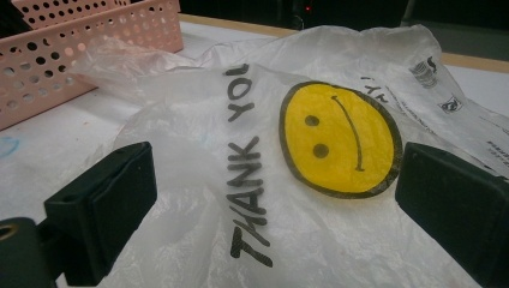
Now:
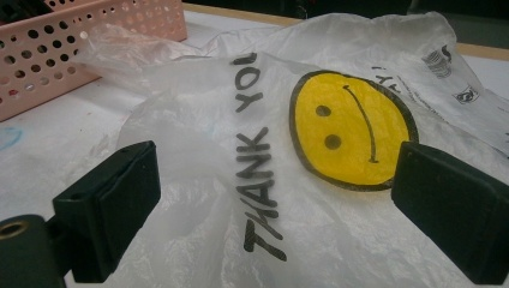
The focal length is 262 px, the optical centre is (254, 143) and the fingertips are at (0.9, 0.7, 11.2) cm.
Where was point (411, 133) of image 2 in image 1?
[395, 143]
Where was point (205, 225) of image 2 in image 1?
[195, 232]
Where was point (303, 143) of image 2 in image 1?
[292, 152]
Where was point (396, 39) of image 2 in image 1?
[384, 50]
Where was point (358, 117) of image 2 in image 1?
[345, 126]
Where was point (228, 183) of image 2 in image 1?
[218, 191]
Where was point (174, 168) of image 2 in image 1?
[165, 177]
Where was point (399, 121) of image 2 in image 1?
[384, 131]
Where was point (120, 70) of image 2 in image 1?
[116, 80]
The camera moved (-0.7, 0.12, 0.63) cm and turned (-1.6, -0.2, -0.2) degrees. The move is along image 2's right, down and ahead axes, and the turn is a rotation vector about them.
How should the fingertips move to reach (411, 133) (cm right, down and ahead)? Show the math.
In image 1: (395, 143)
Lens distortion: small
Without the rotation = (395, 143) rotated by (1.6, 0.2, 0.2) degrees = (396, 136)
Disparity in x = 396 - 411 = -15 px
Pixels from centre = 396 - 254 = 142 px
Depth = (focal length × move right - pixels from centre × move ahead) / disparity = (262 × (-0.7) - 142 × 0.63) / (-15) = (-183.4 - 89.46) / (-15) = -272.86 / (-15) = 18.2 cm
Right of the camera = (x - centre x) × depth / focal length = (411 - 254) × 18.2 / 262 = 10.9 cm
Down from the camera = (y - centre y) × depth / focal length = (133 - 143) × 18.2 / 262 = -0.7 cm
From the fingertips = (right, down, depth) - fingertips = (10.9, -0.7, 18.2) - (0.9, 0.7, 11.2) = (10.0, -1.4, 7.0) cm
Between the fingers? no
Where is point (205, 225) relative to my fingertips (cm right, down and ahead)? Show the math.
In image 1: (195, 232)
Lens distortion: small
Without the rotation = (195, 232) rotated by (1.6, 0.2, 0.2) degrees = (196, 224)
Disparity in x = 196 - 205 = -9 px, too small to triangulate
Depth ≈ 16.5 cm
Right of the camera = (x - centre x) × depth / focal length = (205 - 254) × 16.5 / 262 = -3.1 cm
Down from the camera = (y - centre y) × depth / focal length = (225 - 143) × 16.5 / 262 = 5.2 cm
From the fingertips = (right, down, depth) - fingertips = (-3.1, 5.2, 16.5) - (0.9, 0.7, 11.2) = (-4.0, 4.5, 5.3) cm
Between the fingers? no
